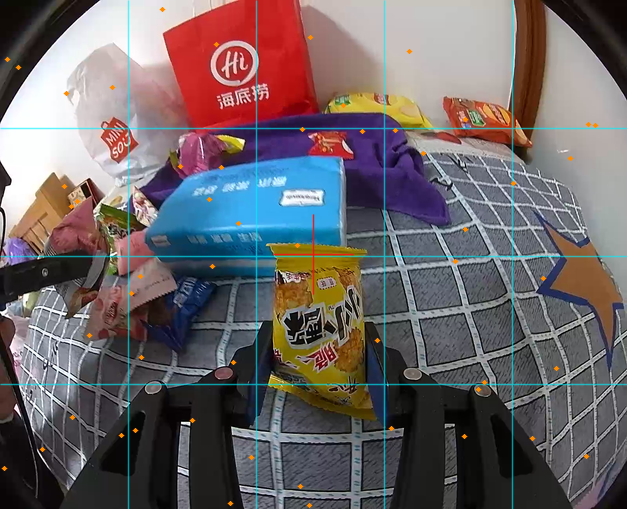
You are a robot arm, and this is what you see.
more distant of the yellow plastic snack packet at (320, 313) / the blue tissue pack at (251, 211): The blue tissue pack.
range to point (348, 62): 13.3 inches.
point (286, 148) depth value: 12.5 inches.
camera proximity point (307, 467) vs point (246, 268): Point (307, 467).
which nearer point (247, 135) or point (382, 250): Point (382, 250).
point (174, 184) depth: 11.3 inches.
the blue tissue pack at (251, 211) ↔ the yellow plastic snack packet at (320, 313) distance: 3.5 inches.
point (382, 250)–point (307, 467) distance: 6.4 inches.
